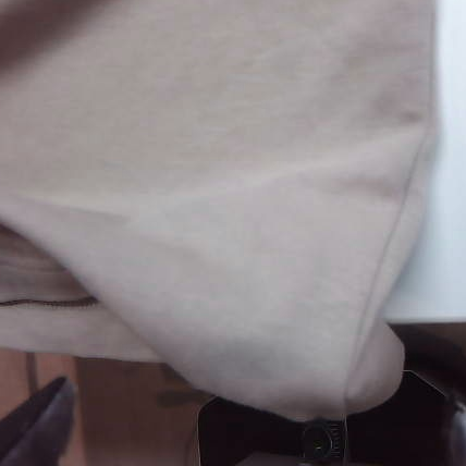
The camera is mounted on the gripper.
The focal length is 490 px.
Query: how far left or right do the fingers have to go to be in line with the T-shirt at (221, 184)
Use centimeters. Leave out the unit. Use signs: + is left.
Result: 1.9
Query: how far do I still have to push forward to be even with the T-shirt at (221, 184)
Use centimeters. Leave out the unit.
Result: 7.7
